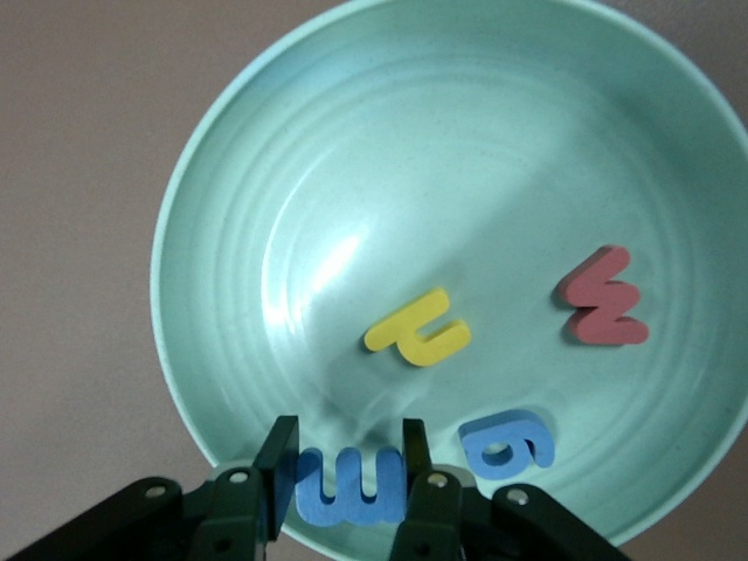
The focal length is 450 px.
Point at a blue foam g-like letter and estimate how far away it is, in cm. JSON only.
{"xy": [518, 429], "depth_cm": 17.0}
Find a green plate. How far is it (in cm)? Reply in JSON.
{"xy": [411, 146], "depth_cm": 15.8}
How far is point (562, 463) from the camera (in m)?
0.175
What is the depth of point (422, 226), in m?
0.164
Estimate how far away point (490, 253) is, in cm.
16.4
